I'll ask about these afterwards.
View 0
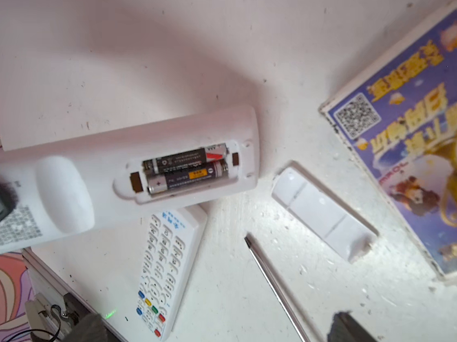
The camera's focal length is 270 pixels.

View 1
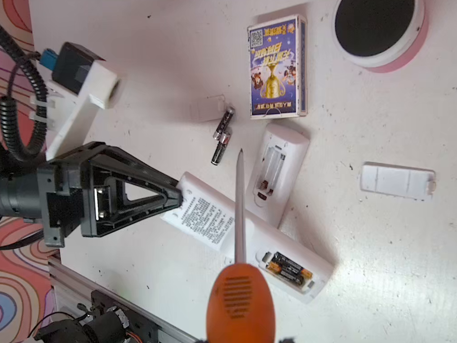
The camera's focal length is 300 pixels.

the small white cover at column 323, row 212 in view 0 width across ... 0.9 in.
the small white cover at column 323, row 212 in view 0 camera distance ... 6.3 in.
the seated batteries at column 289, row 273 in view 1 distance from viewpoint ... 11.8 in.
